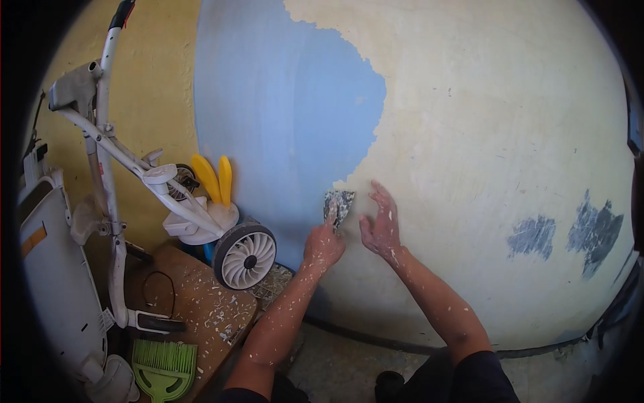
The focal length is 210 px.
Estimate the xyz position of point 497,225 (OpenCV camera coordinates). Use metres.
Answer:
(0.395, 0.054, 0.380)

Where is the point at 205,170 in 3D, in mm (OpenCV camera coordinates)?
(-452, -116, 621)

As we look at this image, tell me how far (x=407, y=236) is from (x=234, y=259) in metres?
0.39

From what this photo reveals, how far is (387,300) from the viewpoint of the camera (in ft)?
2.01

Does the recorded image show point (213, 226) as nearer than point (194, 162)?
Yes

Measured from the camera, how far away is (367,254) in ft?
1.85

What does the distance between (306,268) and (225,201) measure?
1.410 ft

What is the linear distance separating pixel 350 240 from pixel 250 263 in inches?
12.16

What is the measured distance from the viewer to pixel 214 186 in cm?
63.9

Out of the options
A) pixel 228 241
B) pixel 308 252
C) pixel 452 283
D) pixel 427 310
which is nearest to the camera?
pixel 228 241

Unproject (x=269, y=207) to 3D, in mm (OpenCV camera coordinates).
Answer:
(-200, 14, 622)

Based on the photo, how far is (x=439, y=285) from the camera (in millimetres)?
330

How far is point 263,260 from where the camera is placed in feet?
1.14

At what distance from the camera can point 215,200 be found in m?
0.67

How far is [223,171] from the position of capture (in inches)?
21.83

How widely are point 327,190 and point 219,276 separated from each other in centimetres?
32.5

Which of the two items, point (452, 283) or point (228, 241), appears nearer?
point (228, 241)

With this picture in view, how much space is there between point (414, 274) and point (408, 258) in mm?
41

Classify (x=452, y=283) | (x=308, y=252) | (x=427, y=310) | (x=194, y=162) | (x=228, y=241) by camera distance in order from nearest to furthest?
(x=228, y=241) < (x=427, y=310) < (x=308, y=252) < (x=452, y=283) < (x=194, y=162)

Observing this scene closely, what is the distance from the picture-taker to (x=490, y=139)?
0.32 metres

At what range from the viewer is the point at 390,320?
66.0cm

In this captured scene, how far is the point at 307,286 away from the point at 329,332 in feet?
2.17

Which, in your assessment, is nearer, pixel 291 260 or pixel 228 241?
pixel 228 241
